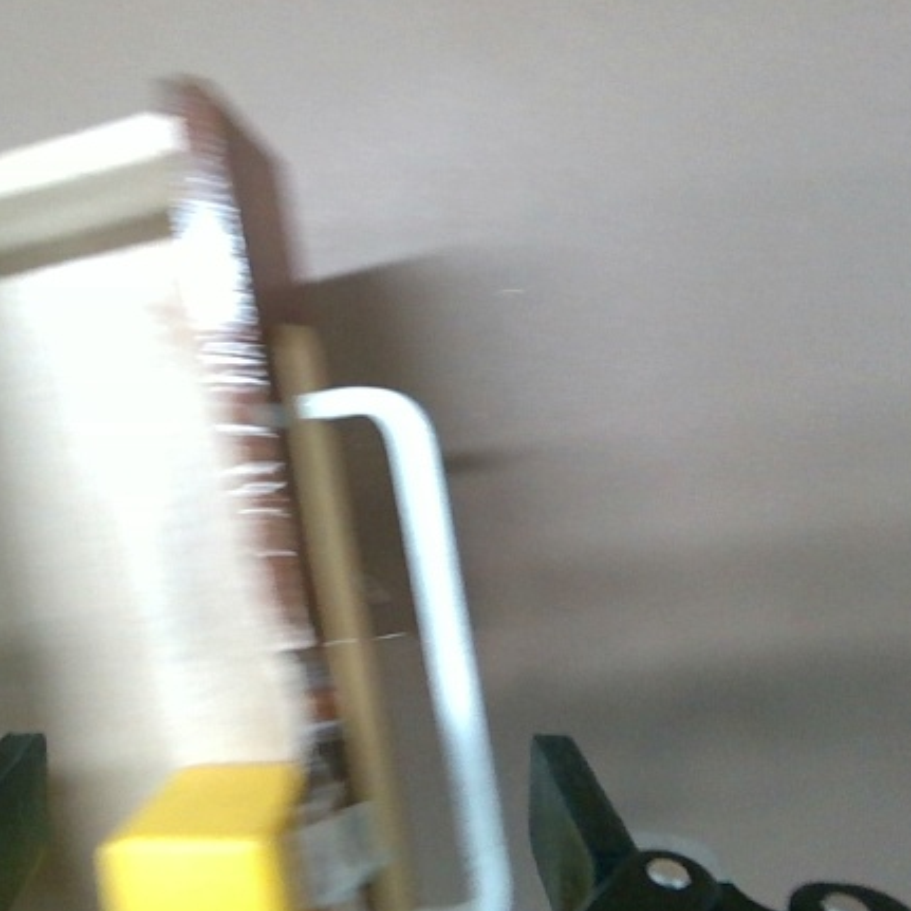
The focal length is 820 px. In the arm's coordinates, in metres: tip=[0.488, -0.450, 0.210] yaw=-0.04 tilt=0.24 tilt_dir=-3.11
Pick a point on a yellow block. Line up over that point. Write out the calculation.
Yellow block: pixel (201, 854)
Spot straight below the gripper: (433, 529)
Gap right in the image ≈ -0.043 m
Gap up in the image ≈ -0.059 m
Image right, in the arm's axes = (cos(yaw), sin(yaw)) = (cos(-0.04), sin(-0.04)) = (0.999, -0.040)
Image up, in the arm's axes = (-sin(yaw), cos(yaw)) = (0.040, 0.999)
Move = gap right * image right + gap up * image up = -0.043 * (0.999, -0.040) + (-0.059) * (0.040, 0.999) = (-0.045, -0.057) m
Goal = tip + move = (0.488, -0.450) + (-0.045, -0.057) = (0.443, -0.507) m
Distance to move = sqrt((-0.045)^2 + (-0.057)^2) = 0.073 m
Lined up before moving (within 0.02 m)? 0.073 >= 0.02, so no
